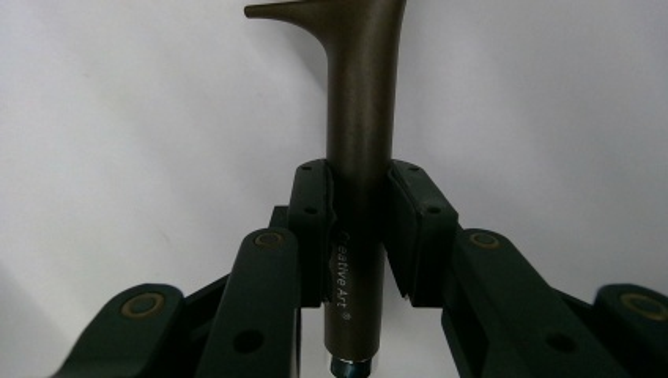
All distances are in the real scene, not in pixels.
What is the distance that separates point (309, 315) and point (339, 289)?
4.5cm

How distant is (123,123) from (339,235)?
9.7cm

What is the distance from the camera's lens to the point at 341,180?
0.09 metres

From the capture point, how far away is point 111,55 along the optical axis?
0.13 meters

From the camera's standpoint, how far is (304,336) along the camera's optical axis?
0.465 feet

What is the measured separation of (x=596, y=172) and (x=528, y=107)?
0.111ft

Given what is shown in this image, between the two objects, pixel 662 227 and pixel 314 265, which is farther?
pixel 662 227

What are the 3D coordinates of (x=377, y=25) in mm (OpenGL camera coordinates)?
(11, 41, -85)

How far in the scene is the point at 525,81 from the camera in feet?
0.38

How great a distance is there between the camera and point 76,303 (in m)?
0.15

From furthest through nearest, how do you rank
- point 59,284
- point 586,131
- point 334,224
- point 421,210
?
1. point 59,284
2. point 586,131
3. point 334,224
4. point 421,210

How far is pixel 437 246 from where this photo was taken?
0.07 m

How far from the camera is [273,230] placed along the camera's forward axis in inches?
2.99

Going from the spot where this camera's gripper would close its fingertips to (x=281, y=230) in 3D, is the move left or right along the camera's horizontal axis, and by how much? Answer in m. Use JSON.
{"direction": "left", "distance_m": 0.022}

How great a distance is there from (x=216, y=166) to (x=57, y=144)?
0.216 feet

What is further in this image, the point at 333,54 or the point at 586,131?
the point at 586,131

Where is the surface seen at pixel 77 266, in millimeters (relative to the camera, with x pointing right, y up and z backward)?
(-110, -33, -145)

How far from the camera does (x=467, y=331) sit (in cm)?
6.8

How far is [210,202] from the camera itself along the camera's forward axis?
0.14 m

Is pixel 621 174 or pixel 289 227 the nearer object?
pixel 289 227

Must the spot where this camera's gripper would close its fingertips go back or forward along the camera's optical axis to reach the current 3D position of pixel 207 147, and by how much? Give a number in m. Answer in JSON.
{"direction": "forward", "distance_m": 0.019}

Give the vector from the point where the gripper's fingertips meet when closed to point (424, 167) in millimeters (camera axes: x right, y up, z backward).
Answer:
(23, 10, -13)

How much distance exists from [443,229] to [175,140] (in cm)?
10.5

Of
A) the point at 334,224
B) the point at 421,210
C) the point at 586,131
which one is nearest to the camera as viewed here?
the point at 421,210

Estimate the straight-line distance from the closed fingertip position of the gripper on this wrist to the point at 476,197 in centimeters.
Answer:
4.5

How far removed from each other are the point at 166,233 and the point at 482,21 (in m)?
0.14

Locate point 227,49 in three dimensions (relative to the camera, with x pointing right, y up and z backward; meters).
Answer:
(-0.038, 0.050, -0.122)
